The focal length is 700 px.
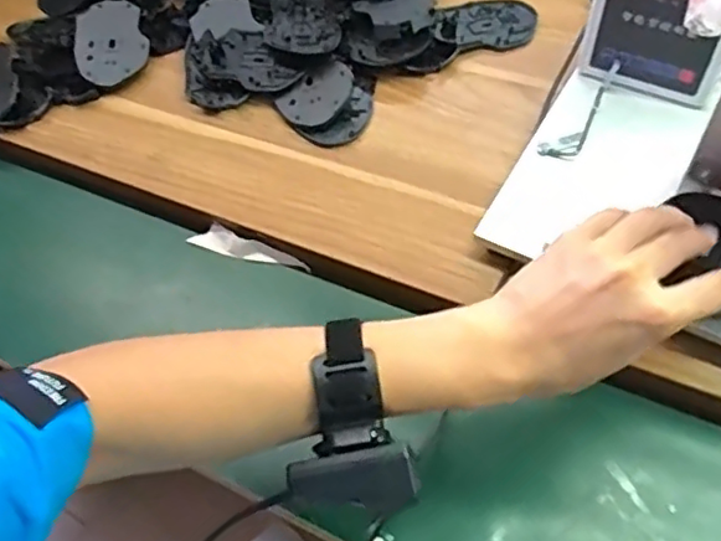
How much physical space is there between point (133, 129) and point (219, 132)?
8.4 centimetres

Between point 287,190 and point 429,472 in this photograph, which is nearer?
point 429,472

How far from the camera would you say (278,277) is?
0.59 metres

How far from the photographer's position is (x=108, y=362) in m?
0.38

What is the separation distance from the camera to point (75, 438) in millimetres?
344

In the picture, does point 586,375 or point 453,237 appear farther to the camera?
point 453,237

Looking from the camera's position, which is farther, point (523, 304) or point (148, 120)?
point (148, 120)

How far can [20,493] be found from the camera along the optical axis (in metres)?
0.31

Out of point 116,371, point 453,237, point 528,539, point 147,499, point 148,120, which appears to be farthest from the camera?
point 147,499

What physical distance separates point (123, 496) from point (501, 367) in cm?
101.8

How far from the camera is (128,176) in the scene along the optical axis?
0.62 meters

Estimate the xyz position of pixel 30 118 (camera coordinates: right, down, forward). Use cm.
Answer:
(-32.4, -14.9, 64.9)

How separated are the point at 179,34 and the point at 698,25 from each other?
20.22 inches

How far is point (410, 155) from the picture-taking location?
613 millimetres

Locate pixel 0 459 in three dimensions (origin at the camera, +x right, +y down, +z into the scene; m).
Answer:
(-0.163, 0.085, 0.310)

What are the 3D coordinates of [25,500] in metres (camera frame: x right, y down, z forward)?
(-0.153, 0.103, 0.314)

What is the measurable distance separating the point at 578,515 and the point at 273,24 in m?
0.51

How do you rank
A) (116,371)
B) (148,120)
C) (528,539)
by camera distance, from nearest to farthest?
(116,371) → (528,539) → (148,120)

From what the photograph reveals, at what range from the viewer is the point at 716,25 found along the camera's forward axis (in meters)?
0.39

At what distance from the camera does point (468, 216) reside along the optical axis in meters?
0.56

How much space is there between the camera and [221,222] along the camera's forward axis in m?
0.59

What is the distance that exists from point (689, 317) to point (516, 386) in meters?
0.10

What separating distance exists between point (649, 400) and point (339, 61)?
0.39 m
